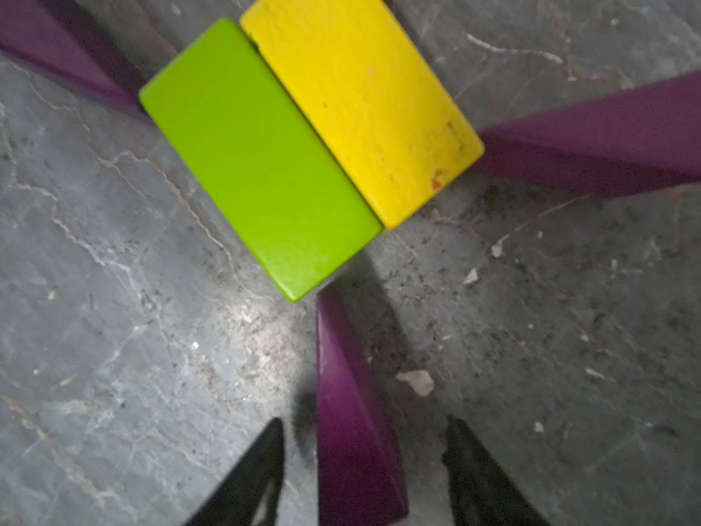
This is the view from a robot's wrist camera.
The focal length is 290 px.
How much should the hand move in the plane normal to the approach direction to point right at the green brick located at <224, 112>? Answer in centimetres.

3.5 centimetres left, 8.6 centimetres up

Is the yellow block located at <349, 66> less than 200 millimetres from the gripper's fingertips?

Yes

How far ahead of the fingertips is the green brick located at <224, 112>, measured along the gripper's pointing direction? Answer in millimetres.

Roughly 14 millimetres

